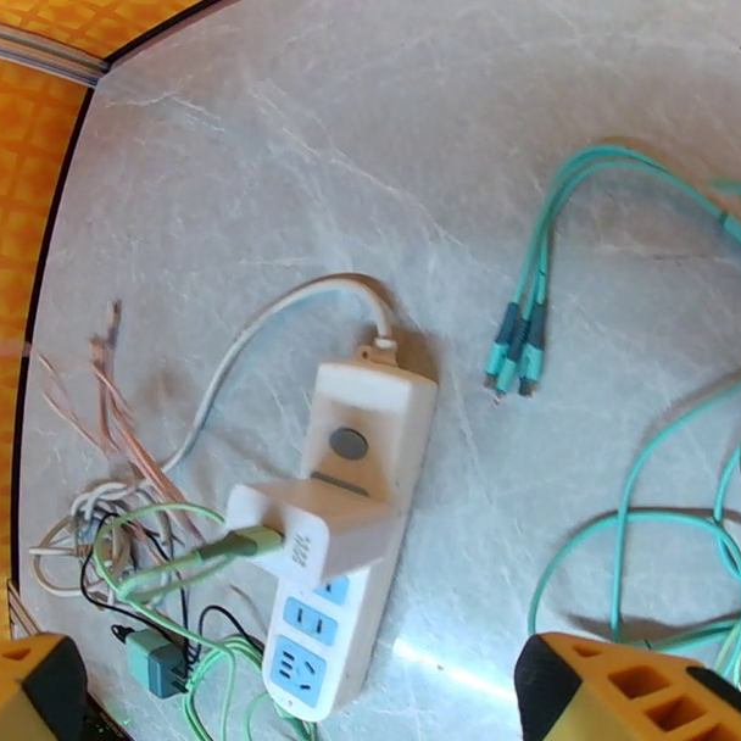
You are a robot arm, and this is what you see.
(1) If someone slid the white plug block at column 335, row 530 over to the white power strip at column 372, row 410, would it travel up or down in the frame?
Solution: up
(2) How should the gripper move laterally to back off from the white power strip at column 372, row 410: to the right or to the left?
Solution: left
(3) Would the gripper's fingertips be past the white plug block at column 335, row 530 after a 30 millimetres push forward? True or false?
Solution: false
